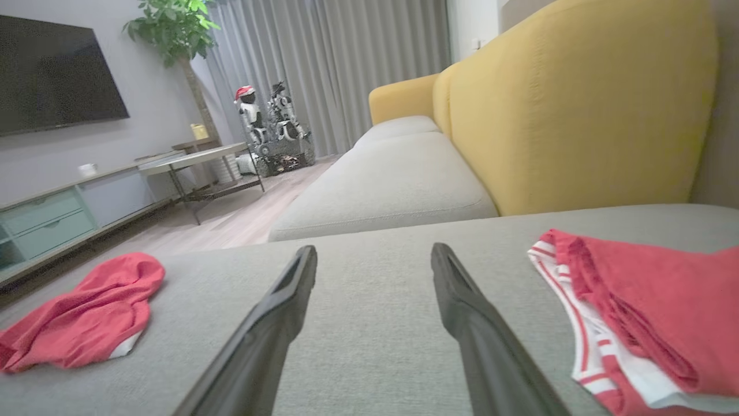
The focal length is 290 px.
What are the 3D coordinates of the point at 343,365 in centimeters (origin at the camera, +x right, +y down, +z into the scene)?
(-2.2, 10.8, 23.0)

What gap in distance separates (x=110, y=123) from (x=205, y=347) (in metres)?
3.012

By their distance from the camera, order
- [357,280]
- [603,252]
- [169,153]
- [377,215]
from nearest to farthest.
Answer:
1. [603,252]
2. [357,280]
3. [377,215]
4. [169,153]

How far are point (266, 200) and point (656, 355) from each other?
238.7 centimetres

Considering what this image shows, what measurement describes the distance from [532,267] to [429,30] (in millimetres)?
3657

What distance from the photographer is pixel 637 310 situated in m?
0.182

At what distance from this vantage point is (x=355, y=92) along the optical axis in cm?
349.5

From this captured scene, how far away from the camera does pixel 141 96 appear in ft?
8.466

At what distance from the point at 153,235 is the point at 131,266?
6.578 ft

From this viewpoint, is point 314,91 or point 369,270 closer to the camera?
point 369,270

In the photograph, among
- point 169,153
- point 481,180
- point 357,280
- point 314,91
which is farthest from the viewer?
point 314,91

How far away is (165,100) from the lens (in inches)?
111.71

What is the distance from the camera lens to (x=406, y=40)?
318.7 cm

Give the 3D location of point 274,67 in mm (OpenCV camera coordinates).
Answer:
(-1163, -1995, 3438)

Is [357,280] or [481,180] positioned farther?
[481,180]

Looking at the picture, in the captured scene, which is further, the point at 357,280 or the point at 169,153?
the point at 169,153

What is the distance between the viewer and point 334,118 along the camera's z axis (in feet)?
11.963

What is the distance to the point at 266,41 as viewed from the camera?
332.5 cm

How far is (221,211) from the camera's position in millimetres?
2272

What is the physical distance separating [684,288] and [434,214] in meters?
0.437

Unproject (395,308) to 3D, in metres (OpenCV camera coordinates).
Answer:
(0.024, 0.074, 0.274)

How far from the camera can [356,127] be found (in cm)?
367.1

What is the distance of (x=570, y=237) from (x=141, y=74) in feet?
11.930
